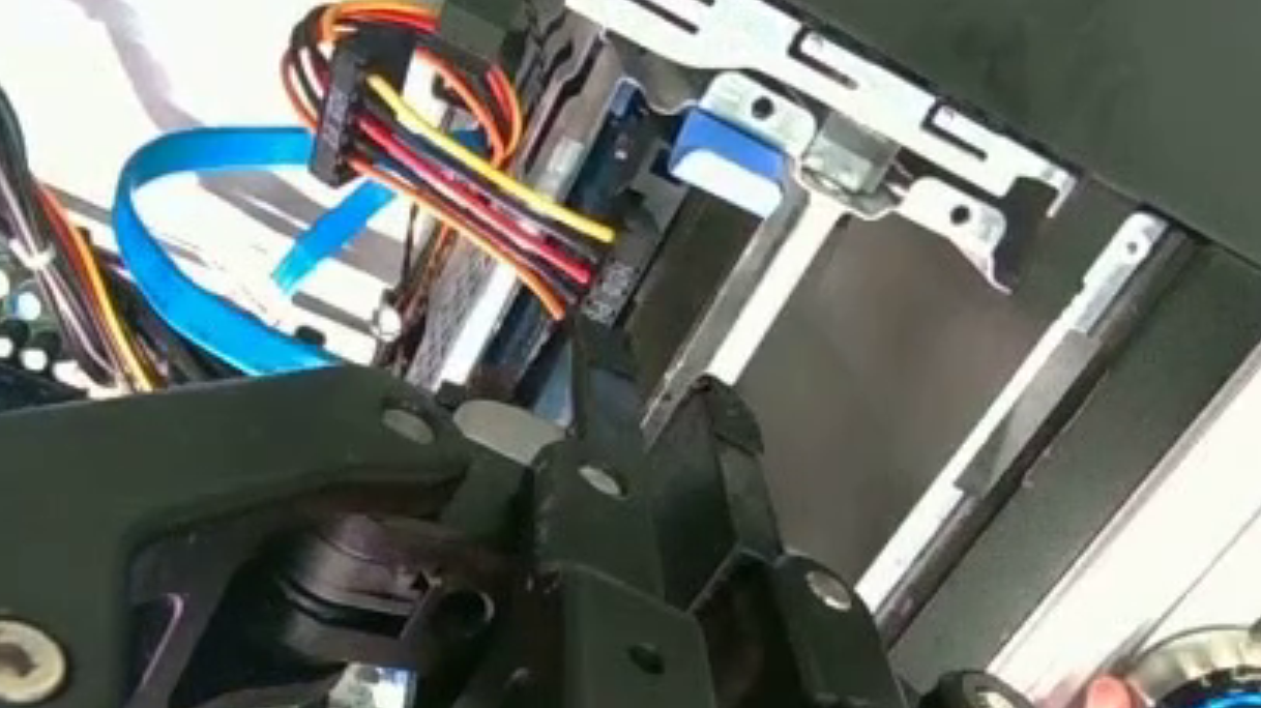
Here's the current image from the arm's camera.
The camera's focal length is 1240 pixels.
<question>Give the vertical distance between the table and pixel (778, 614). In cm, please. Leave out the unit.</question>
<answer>24.7</answer>
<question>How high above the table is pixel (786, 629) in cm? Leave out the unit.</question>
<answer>25.0</answer>
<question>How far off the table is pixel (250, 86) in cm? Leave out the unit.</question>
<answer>0.0</answer>
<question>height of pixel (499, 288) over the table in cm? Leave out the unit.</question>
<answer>14.3</answer>
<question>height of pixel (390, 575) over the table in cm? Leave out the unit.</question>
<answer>25.1</answer>
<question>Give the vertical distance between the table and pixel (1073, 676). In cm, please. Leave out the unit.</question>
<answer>0.0</answer>
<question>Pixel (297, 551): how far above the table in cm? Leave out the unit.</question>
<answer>25.2</answer>
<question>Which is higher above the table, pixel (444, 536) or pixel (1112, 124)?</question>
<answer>pixel (444, 536)</answer>
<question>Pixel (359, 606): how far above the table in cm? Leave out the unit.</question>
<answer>25.2</answer>
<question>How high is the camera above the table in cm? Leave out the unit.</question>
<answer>34.1</answer>
